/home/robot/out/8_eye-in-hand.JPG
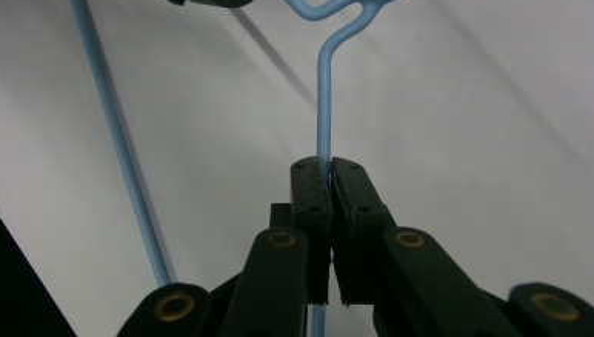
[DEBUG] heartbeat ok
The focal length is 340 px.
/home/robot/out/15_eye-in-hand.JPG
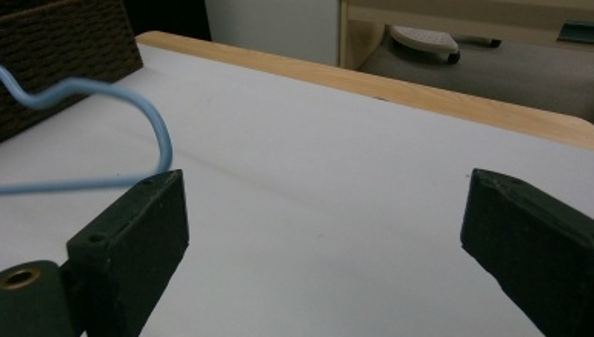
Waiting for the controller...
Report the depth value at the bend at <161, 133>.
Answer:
38.9 centimetres.
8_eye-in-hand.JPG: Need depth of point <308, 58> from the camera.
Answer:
14.8 centimetres.
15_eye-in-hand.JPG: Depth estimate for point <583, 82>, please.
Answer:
144.4 centimetres.
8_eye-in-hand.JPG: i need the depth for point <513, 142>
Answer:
14.0 centimetres.
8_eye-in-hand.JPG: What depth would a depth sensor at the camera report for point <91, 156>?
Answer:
14.9 centimetres.
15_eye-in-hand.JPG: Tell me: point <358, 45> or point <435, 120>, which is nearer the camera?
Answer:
Point <435, 120>.
